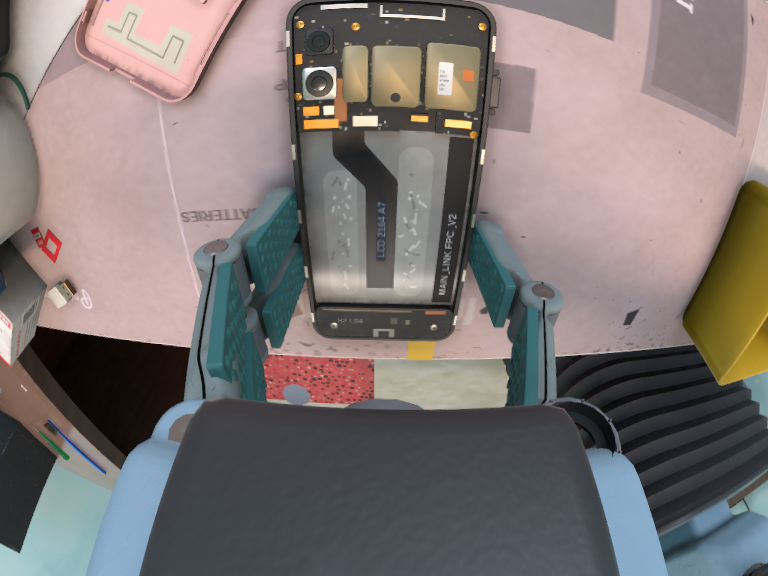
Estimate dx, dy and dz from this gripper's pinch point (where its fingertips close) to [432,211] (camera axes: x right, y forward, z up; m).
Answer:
(0.019, 0.003, 0.018)

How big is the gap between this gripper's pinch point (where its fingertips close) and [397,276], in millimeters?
24

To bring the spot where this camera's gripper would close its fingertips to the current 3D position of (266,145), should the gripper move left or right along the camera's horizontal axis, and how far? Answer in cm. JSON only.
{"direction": "left", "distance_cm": 4.7}

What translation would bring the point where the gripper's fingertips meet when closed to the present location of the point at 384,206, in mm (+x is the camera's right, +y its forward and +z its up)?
(0, 2, 19)

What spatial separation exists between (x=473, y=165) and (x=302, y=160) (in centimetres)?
6.6

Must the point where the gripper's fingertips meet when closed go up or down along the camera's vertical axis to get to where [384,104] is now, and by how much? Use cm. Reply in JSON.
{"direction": "up", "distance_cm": 5.0}

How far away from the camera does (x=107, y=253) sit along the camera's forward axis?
15.0 centimetres

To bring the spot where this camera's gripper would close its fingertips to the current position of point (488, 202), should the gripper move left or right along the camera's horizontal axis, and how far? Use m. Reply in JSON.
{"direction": "right", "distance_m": 0.044}

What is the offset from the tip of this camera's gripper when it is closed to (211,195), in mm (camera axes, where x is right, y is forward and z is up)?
(-77, 1, 28)

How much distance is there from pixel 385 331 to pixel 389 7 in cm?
14.3

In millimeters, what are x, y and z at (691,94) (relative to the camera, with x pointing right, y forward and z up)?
(145, 93, 91)

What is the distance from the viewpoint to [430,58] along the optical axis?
3.77 inches

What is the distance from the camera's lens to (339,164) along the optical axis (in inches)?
4.86

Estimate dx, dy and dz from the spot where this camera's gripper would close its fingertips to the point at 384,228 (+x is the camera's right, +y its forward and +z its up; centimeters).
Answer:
(0.0, 0.8, 1.1)

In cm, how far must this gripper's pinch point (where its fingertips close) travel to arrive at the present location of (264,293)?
4.9

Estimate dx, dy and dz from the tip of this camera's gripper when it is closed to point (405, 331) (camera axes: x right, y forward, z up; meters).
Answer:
(0.010, 0.038, -0.035)

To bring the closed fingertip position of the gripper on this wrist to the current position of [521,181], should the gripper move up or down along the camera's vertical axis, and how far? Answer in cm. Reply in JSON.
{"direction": "up", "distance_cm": 3.1}

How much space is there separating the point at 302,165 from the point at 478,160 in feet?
0.221

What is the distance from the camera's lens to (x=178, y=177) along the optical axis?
12.7cm

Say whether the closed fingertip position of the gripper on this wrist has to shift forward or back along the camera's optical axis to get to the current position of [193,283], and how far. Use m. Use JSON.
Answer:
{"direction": "forward", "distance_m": 0.030}
